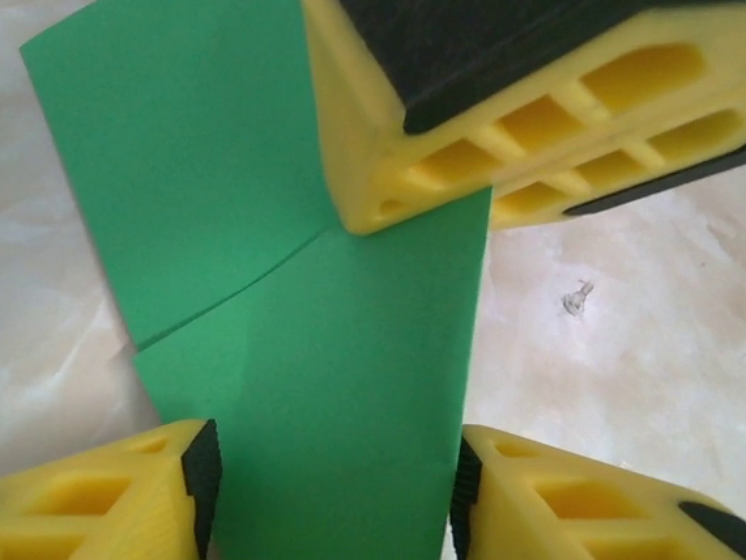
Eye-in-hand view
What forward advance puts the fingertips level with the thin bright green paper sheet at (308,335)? Approx. 0.6 inches.
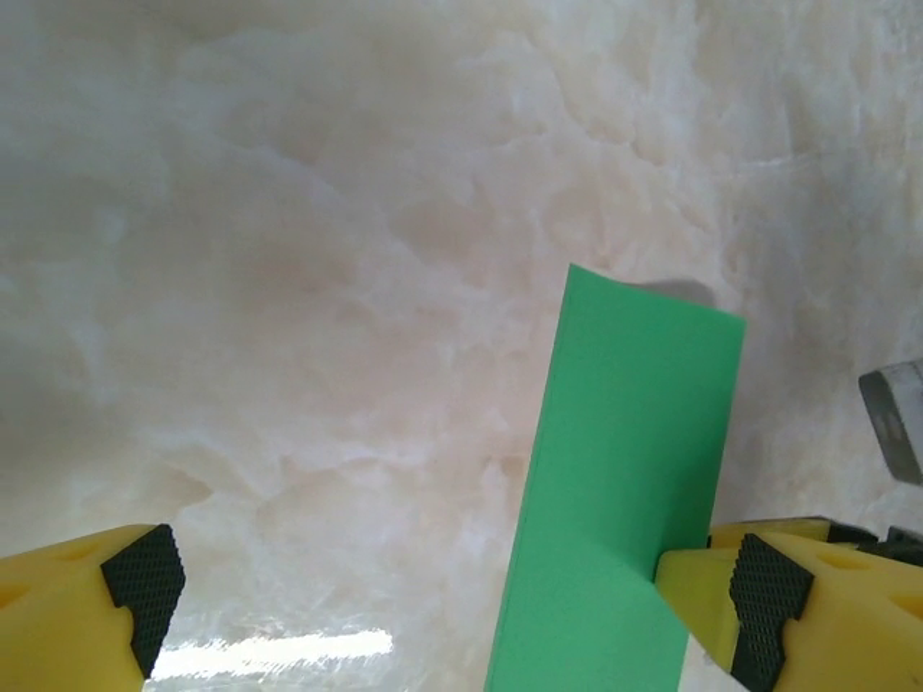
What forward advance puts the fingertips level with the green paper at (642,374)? Approx. 4.6 inches.
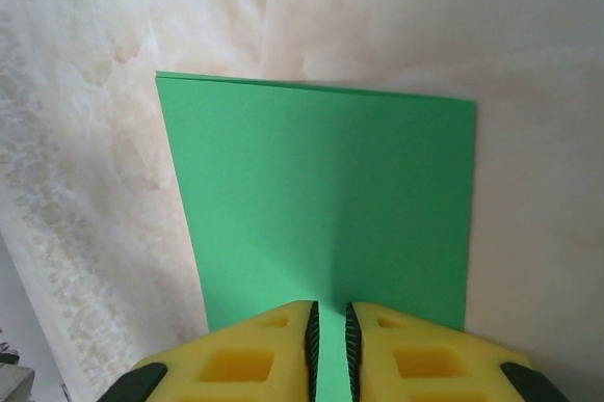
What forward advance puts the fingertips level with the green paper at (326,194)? Approx. 0.2 inches.
